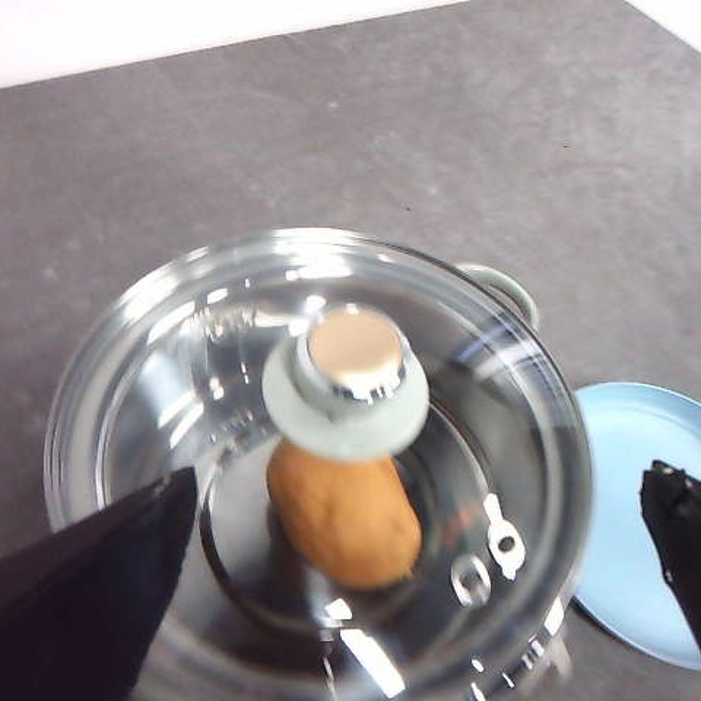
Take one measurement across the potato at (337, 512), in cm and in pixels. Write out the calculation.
Real size ≈ 6.3 cm
Opposite edges: (286, 534), (402, 485)
Size in the image = √((402 − 286)² + (534 − 485)²) = 126 px
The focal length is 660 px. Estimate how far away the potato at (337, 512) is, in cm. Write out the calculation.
Depth = focal length × real size / size in the image = 660 × 6.3 / 126 = 33.0 cm
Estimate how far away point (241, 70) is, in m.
0.695
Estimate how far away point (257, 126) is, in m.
0.644
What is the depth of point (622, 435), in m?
0.501
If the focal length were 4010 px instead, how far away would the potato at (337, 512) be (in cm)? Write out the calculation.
Depth = focal length × real size / size in the image = 4010 × 6.3 / 126 = 200.5 cm
